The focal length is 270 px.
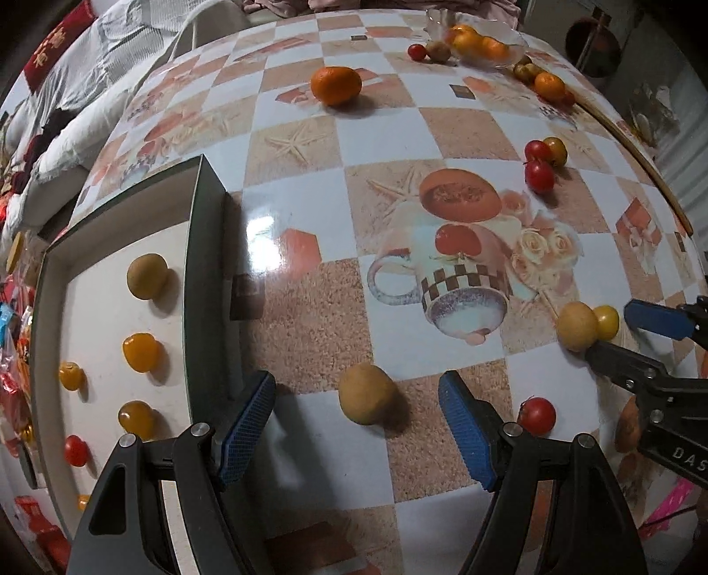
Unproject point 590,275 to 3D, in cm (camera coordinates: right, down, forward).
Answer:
(15.3, -1.8, 12.9)

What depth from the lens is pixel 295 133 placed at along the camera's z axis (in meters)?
0.168

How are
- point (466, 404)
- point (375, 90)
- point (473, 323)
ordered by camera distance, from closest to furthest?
point (466, 404), point (473, 323), point (375, 90)

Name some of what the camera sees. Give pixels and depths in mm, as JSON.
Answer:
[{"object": "round brown fruit", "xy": [367, 394], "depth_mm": 102}, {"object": "orange", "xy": [336, 85], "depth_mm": 152}, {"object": "red tomato", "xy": [536, 415], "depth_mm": 98}, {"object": "dark-walled box", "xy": [208, 266], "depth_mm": 122}]

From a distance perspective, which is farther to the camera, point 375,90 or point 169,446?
point 375,90

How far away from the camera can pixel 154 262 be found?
0.394 ft

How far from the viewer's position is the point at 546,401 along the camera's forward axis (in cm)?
10.1

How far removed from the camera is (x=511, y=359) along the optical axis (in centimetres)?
12.1

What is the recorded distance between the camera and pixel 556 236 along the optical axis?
0.451 ft

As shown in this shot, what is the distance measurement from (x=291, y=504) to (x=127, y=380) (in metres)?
0.121

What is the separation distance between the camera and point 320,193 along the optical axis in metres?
0.151

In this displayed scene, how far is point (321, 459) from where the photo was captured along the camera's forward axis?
0.370 feet

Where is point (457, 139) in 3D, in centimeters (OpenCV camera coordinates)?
(7.2, -11.6, 16.0)

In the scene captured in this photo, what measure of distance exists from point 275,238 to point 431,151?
11.6cm

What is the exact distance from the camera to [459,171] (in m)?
0.152

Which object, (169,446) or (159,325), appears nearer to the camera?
(169,446)

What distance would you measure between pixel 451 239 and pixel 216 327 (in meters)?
0.130

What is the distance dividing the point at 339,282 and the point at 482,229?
0.086 m
